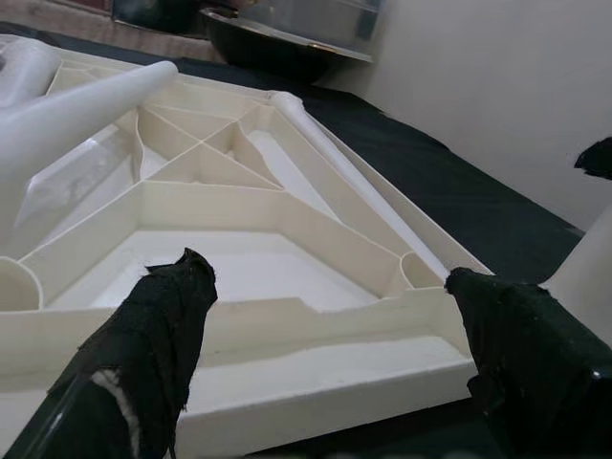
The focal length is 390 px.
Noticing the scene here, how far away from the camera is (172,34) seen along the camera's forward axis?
1022mm

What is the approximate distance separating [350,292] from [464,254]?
0.082 metres

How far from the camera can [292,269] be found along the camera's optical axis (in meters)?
0.241

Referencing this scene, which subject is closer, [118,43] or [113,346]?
[113,346]

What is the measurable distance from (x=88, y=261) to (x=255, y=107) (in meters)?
0.348

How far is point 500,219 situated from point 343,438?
0.397 metres

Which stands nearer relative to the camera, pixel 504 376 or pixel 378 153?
pixel 504 376

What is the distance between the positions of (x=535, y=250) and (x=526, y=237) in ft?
0.099

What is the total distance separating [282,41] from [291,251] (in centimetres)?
70.8

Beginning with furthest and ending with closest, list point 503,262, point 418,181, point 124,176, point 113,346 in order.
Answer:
point 418,181, point 503,262, point 124,176, point 113,346

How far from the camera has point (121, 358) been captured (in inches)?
2.32

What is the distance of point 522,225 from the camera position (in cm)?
48.1

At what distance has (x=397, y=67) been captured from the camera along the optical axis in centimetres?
87.3

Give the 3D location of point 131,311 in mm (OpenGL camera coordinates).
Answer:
(-32, -14, -69)

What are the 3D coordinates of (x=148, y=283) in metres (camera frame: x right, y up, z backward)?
(-0.033, -0.011, -0.078)

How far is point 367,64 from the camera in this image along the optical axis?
3.067 ft

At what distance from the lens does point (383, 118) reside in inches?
32.52

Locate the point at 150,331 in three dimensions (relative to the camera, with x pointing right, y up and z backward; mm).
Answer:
(-27, -17, -66)

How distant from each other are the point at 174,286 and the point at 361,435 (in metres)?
0.120

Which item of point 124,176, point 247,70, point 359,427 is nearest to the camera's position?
point 359,427

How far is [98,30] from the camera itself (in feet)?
3.125

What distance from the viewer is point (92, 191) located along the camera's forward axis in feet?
0.809

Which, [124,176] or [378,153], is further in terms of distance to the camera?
[378,153]
